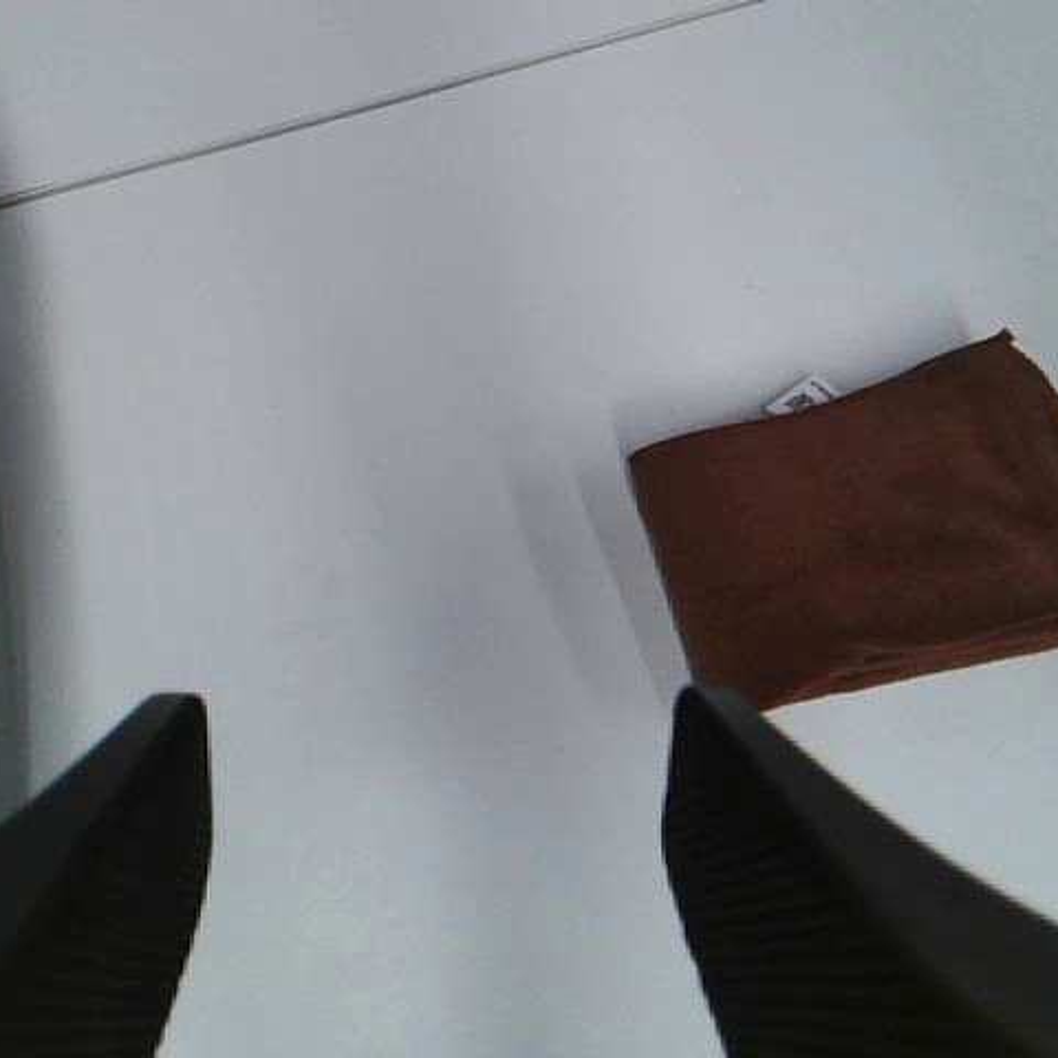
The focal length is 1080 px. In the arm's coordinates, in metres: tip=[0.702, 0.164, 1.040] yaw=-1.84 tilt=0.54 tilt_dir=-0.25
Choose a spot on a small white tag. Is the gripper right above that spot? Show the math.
Small white tag: at (803, 400)
Spot straight below the gripper: (425, 699)
Offset right in the picture ≈ 0.153 m
Offset up in the picture ≈ 0.122 m
Picture right, in the arm's axes = (cos(yaw), sin(yaw)) = (cos(-1.84), sin(-1.84)) = (-0.266, -0.964)
Picture up, in the arm's axes = (-sin(yaw), cos(yaw)) = (0.964, -0.266)
Move = offset right × picture right + offset up × picture up = 0.153 × (-0.266, -0.964) + 0.122 × (0.964, -0.266) = (0.077, -0.180) m
Target = tip + move = (0.702, 0.164) + (0.077, -0.180) = (0.779, -0.016) m
Distance to move = √(0.077² + (-0.180)²) = 0.196 m
Lined up (within 0.02 m)? 0.196 ≥ 0.02, so no
